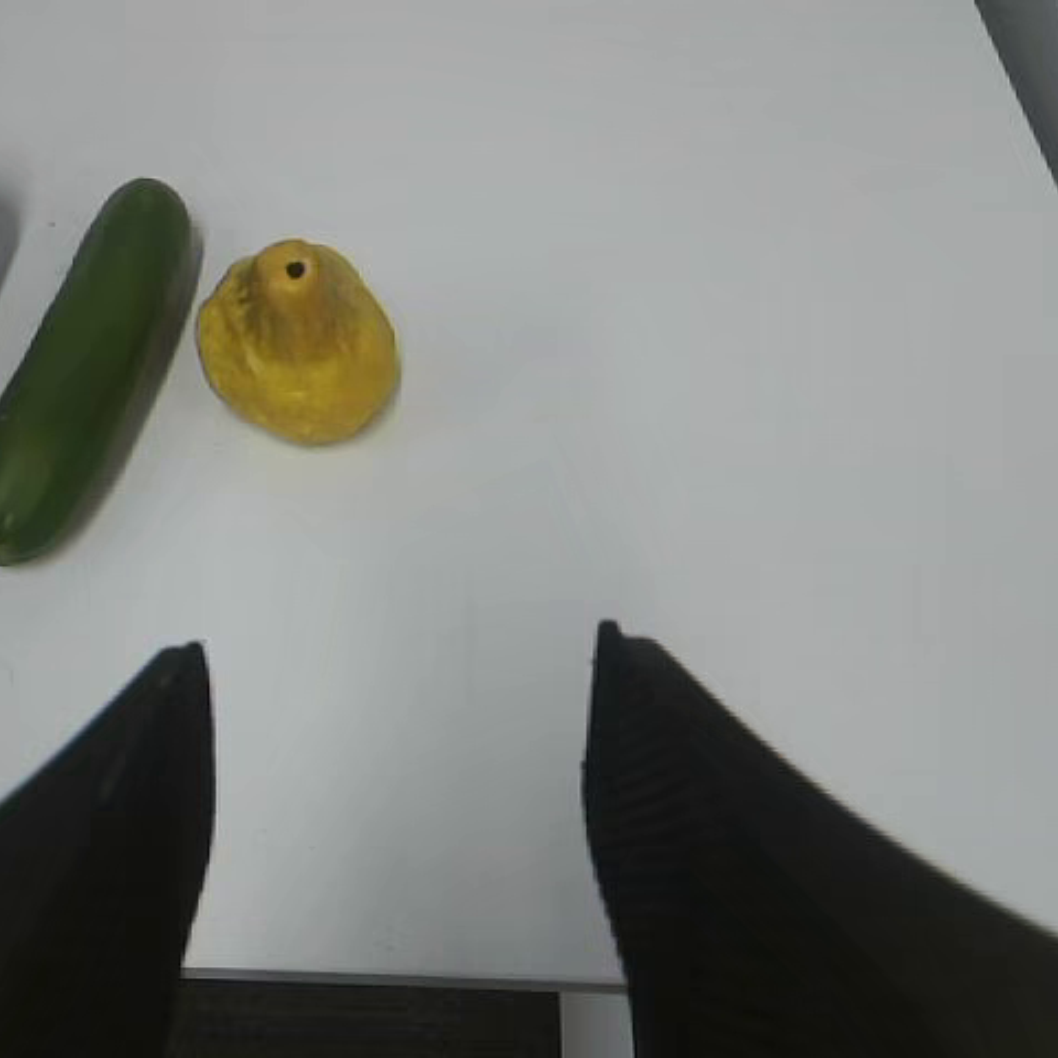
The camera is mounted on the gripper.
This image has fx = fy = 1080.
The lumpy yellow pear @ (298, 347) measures 6.5cm across.
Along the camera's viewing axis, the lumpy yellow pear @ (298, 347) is 36.2cm out.
